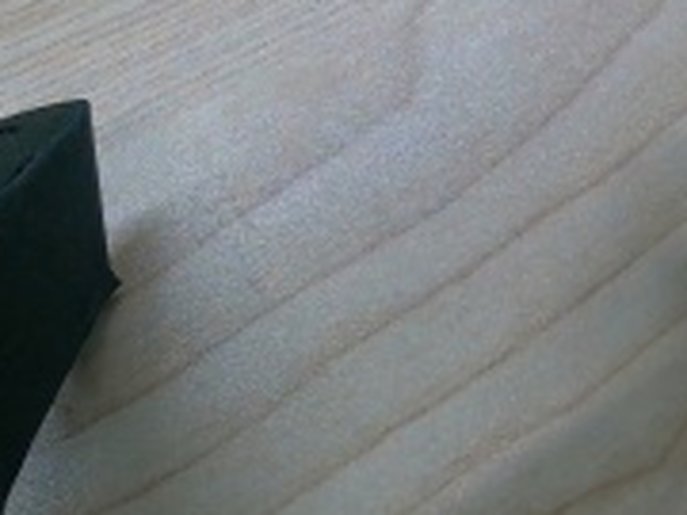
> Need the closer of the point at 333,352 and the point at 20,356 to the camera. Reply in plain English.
Going with the point at 20,356.
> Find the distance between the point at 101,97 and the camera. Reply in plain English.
It's roughly 11.3 cm from the lens.
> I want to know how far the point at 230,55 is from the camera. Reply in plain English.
I'd say 11.5 cm.
